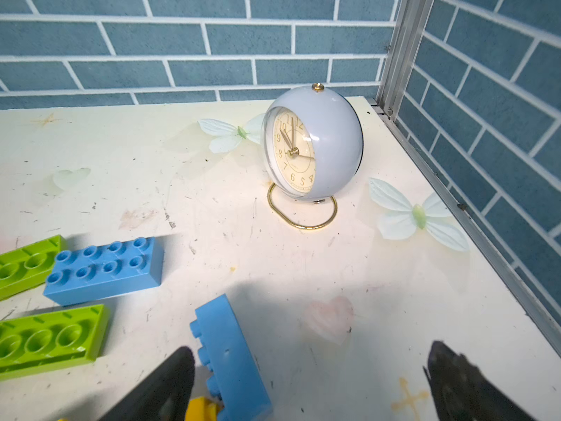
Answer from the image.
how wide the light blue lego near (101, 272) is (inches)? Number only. 1.4
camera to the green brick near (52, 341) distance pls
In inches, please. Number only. 5.8
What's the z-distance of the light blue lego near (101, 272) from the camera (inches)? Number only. 6.7
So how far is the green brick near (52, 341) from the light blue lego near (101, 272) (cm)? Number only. 4.3
